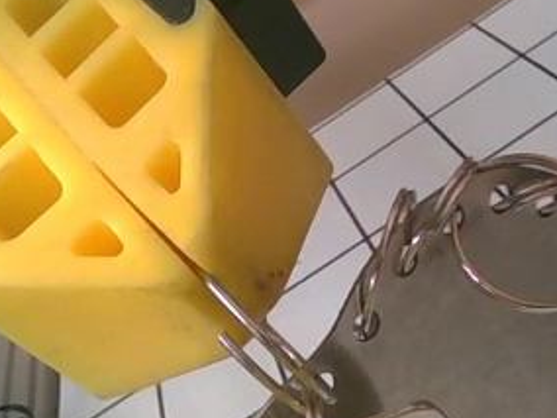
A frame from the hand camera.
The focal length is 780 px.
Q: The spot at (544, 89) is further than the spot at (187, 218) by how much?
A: Behind the spot at (187, 218), at a greater camera distance, sits the spot at (544, 89), by 53.2 centimeters.
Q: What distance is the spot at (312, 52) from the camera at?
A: The distance from the camera to the spot at (312, 52) is 17.2 centimeters.
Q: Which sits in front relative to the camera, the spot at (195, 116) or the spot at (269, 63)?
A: Measured from the camera, the closer of the spot at (195, 116) and the spot at (269, 63) is the spot at (195, 116).
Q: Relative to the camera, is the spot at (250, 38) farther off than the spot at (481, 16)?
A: nope
